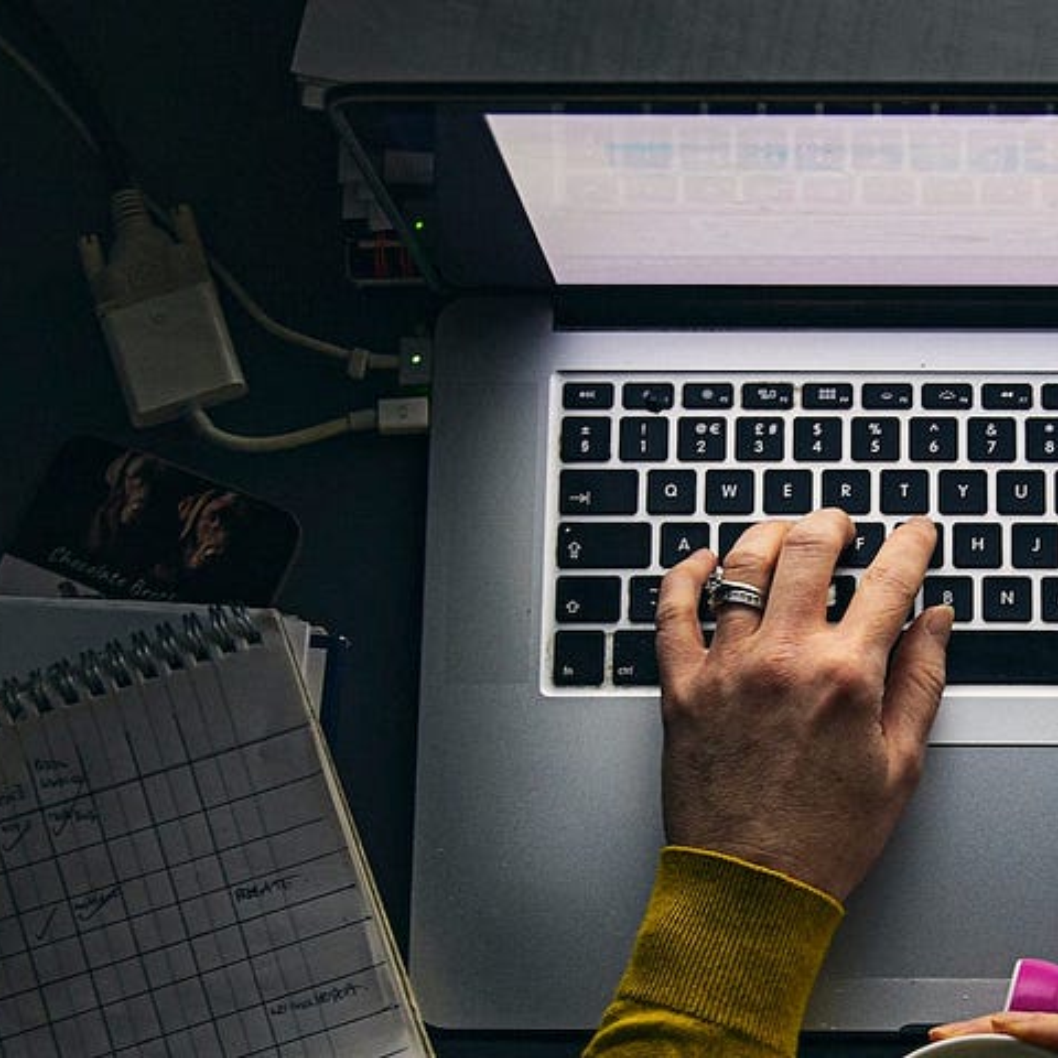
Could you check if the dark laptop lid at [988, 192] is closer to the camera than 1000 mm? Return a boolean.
True
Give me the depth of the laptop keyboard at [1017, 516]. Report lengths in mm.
780 mm
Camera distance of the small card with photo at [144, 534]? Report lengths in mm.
800 mm
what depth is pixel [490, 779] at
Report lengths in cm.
76.5 cm
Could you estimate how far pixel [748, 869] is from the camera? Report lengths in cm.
73.3 cm
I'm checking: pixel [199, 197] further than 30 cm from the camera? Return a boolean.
True
